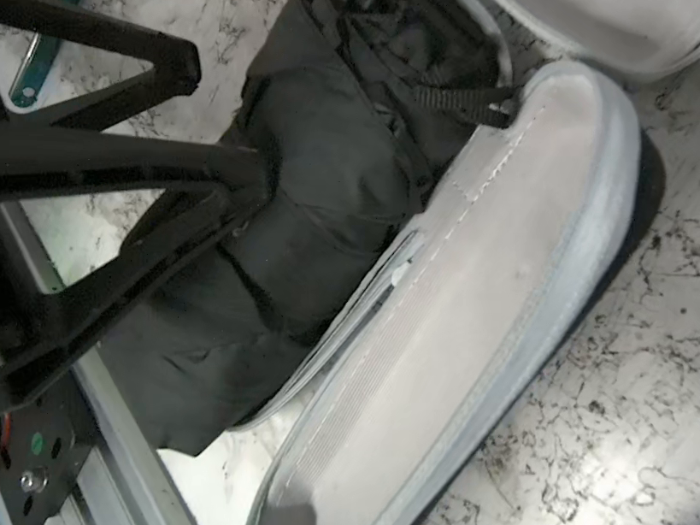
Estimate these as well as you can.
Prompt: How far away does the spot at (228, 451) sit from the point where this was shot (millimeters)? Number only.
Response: 271

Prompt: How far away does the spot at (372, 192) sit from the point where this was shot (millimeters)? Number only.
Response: 177

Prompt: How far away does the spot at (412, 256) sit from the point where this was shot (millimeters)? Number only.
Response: 187

